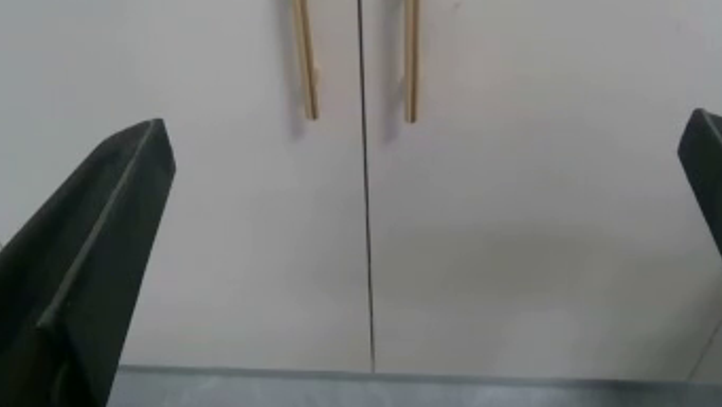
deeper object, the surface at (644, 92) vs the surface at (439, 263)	The surface at (439, 263).
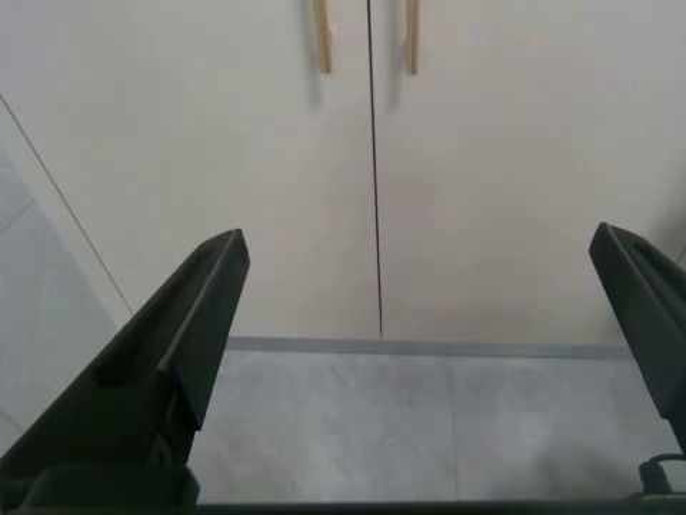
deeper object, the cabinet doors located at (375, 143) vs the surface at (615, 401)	The surface at (615, 401).
